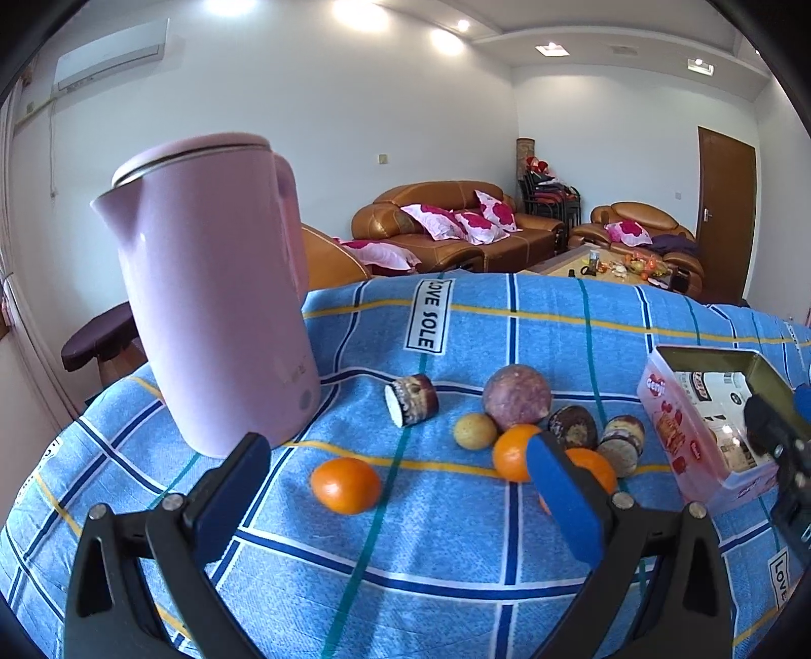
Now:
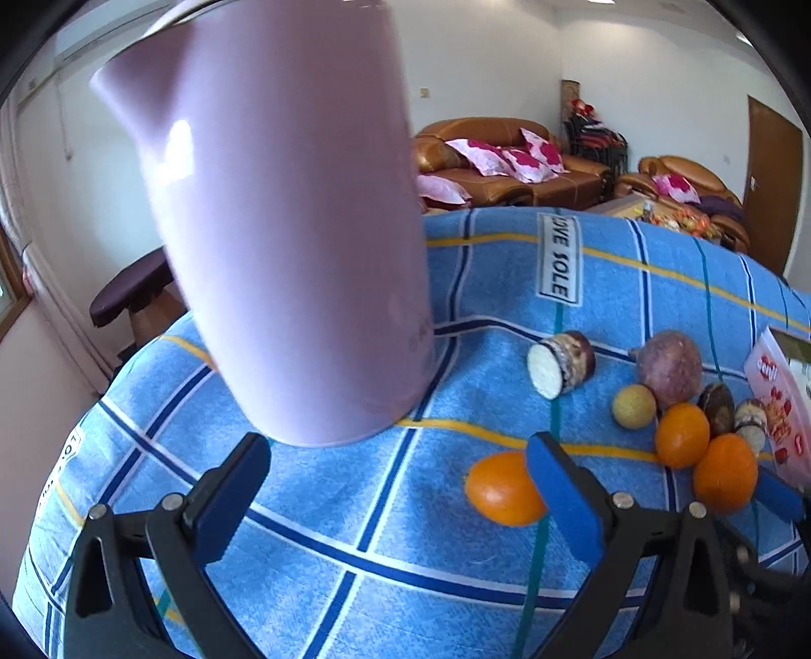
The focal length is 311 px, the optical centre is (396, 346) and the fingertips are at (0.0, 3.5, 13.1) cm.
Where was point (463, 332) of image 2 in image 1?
[342, 381]
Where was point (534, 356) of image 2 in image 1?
[388, 395]
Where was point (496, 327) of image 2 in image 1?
[365, 375]
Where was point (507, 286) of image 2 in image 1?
[380, 342]
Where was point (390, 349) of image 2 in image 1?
[270, 388]
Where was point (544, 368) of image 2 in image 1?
[393, 403]
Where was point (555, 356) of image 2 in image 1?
[395, 392]
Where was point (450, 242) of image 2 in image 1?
[344, 310]
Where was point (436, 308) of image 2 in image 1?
[325, 364]
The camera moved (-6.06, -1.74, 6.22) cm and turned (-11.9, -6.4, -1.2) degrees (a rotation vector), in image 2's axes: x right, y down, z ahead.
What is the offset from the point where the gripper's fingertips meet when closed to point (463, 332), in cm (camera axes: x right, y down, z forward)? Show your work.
Same point in image 1: (342, 381)
Lens distortion: small
With the camera's turn undone = (342, 381) rotated by (11.9, 6.4, 1.2) degrees = (377, 315)
Parallax in x = 377 − 463 = -86 px
Pixels from centre = 377 − 396 = -19 px
Depth = (focal length × move right − pixels from centre × move ahead) / parallax = (311 × (-6.06) − (-19) × 6.22) / (-86) = (-1884.66 − (-118.18)) / (-86) = -1766.48 / (-86) = 20.5 cm
Right of the camera = (x − centre x) × depth / focal length = (463 − 396) × 20.5 / 311 = 4.4 cm
Down from the camera = (y − centre y) × depth / focal length = (332 − 346) × 20.5 / 311 = -0.9 cm
From the fingertips = (right, down, depth) − fingertips = (4.4, -0.9, 20.5) − (0.0, 3.5, 13.1) = (4.4, -4.4, 7.4) cm
If I closed now, would that point be between the fingertips? no
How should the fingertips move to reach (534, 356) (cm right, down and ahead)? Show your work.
Same point in image 1: (388, 395)
Lens distortion: too large to triangulate
Depth by eye ≈ 16.4 cm
Right of the camera ≈ 7.8 cm
Down from the camera ≈ 0.6 cm
From the fingertips = (right, down, depth) − fingertips = (7.8, 0.6, 16.4) − (0.0, 3.5, 13.1) = (7.8, -2.9, 3.3) cm
If I closed now, would that point be between the fingertips? no
